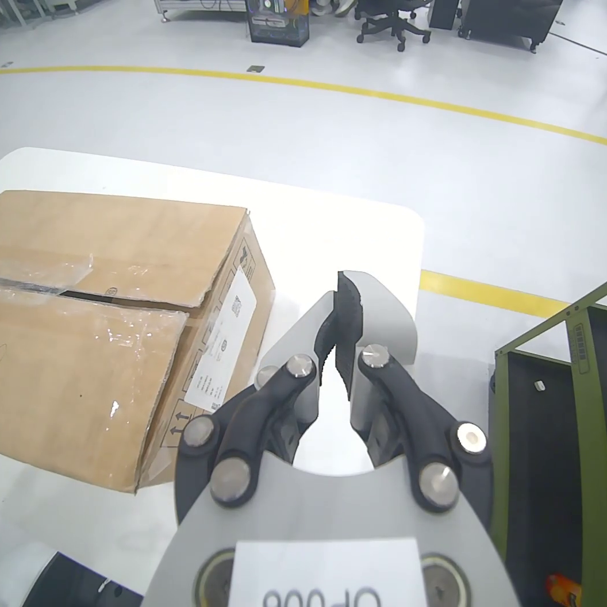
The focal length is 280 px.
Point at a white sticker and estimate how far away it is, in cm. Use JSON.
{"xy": [206, 391], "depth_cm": 24.2}
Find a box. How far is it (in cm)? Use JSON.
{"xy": [125, 315], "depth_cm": 21.2}
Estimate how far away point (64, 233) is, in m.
0.263
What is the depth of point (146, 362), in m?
0.196
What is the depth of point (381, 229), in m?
0.473
